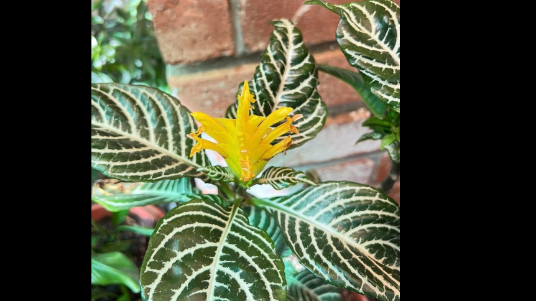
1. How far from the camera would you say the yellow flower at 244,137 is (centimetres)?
27.5 centimetres
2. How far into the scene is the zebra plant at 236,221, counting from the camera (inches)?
11.1 inches
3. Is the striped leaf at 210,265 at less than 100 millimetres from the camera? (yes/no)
no
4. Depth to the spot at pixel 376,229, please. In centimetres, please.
28.0 centimetres
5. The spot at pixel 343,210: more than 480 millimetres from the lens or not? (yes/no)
no
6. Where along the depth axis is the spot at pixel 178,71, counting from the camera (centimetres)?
40.5 centimetres
